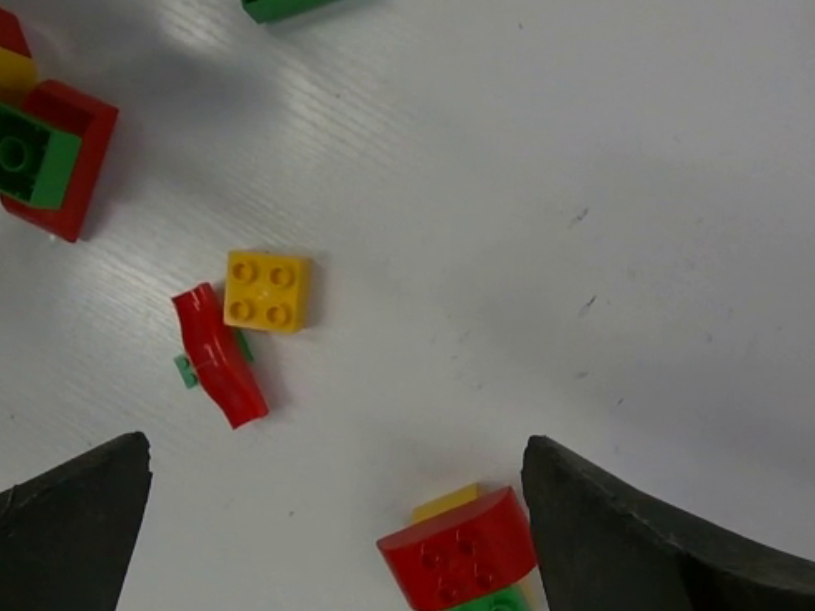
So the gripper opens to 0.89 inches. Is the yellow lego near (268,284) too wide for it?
yes

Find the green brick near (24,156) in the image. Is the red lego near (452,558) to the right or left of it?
right

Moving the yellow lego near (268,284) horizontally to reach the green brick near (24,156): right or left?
left

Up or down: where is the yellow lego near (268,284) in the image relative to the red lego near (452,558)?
up

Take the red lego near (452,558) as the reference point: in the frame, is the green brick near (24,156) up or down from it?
up

